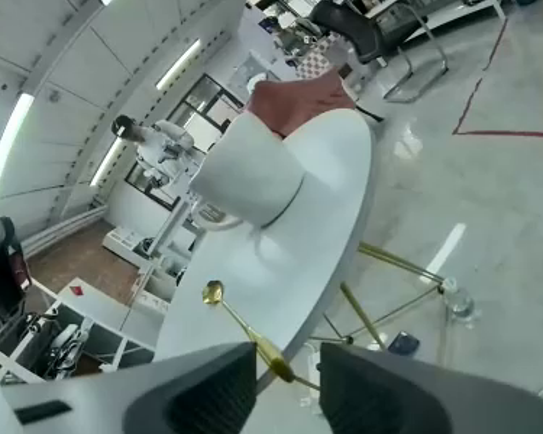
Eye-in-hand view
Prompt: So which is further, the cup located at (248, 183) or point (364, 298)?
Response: The farther one is point (364, 298).

